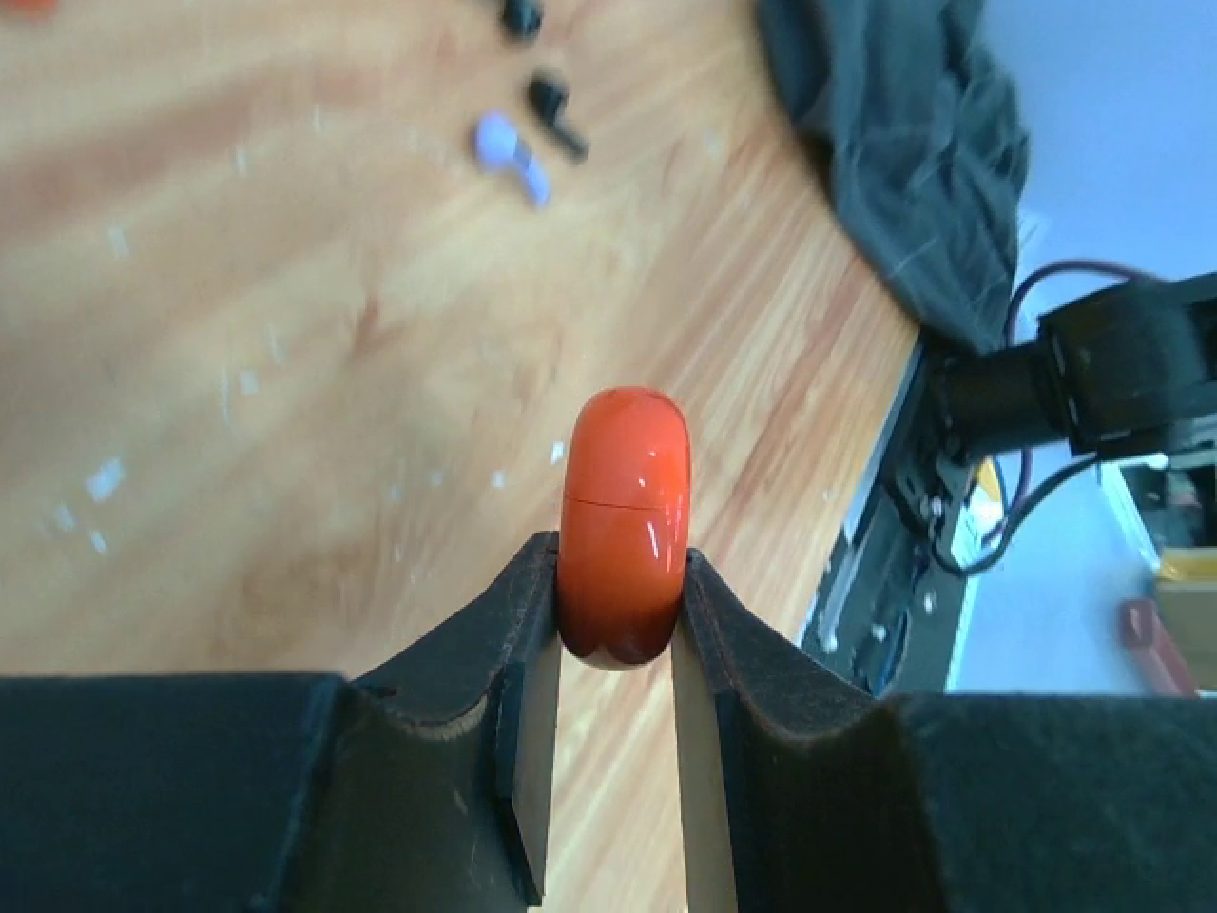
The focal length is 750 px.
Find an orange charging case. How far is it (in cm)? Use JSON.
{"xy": [622, 524], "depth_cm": 10.8}
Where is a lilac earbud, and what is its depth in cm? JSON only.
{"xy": [510, 155], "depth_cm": 24.1}
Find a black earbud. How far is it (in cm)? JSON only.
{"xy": [556, 115], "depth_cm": 27.0}
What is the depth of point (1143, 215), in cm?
61.8
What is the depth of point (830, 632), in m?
0.337
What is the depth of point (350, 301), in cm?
20.4
